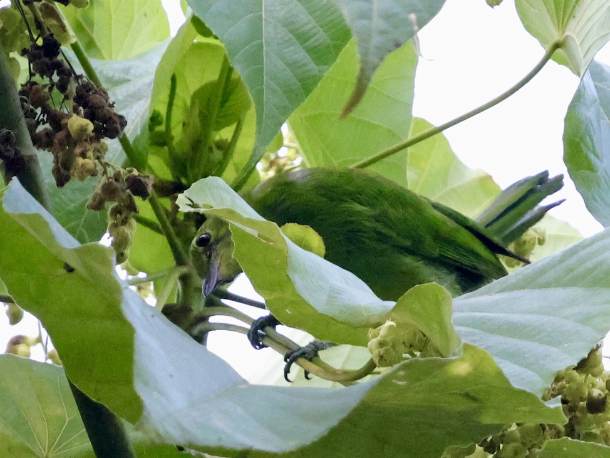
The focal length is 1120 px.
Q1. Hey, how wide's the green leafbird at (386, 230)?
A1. ~2 inches

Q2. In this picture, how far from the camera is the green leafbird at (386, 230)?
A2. ~19 inches

